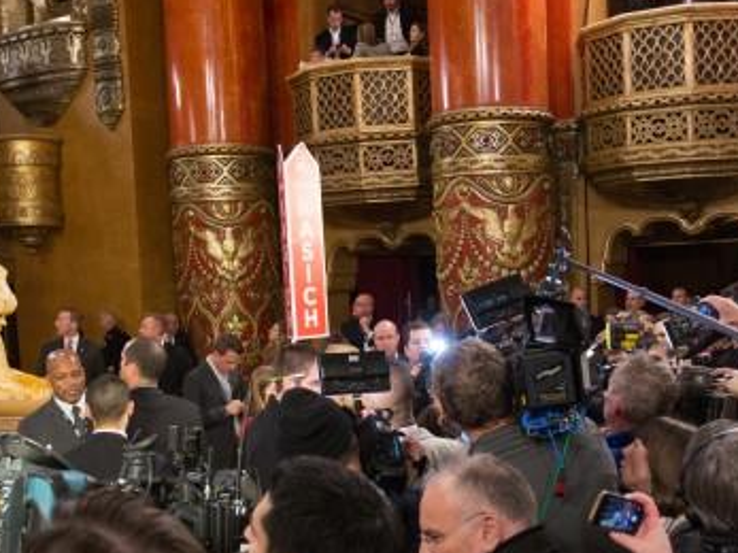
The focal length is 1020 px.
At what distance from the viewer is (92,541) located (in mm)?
1102

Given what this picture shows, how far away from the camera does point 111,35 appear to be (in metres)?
11.5

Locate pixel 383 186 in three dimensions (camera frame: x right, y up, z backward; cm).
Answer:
(16, 87, -1021)

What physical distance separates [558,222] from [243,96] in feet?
11.9

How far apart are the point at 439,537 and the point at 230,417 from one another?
364 centimetres

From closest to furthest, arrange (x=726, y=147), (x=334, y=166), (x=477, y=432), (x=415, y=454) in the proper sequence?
(x=477, y=432) < (x=415, y=454) < (x=726, y=147) < (x=334, y=166)

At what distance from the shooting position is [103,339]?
36.1ft

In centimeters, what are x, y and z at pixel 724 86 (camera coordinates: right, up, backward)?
(304, 160, -875)

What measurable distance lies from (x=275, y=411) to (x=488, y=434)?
0.62 meters

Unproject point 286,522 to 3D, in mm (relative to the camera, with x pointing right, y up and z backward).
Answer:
(-136, -407, -1650)

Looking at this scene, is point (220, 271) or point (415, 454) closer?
point (415, 454)

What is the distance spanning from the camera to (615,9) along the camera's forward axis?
13516 mm

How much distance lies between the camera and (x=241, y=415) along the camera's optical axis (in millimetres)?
5577

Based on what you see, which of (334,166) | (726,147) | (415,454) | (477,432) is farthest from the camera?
(334,166)

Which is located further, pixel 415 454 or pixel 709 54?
pixel 709 54

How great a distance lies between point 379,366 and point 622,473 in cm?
82

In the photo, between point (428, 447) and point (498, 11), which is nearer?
point (428, 447)

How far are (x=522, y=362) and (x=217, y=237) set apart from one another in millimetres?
8307

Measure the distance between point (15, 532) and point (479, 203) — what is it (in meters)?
7.27

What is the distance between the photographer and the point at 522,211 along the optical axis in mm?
9058

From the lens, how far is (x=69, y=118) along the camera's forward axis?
39.2 feet

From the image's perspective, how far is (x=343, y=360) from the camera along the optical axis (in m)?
3.16

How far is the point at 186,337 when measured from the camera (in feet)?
35.0
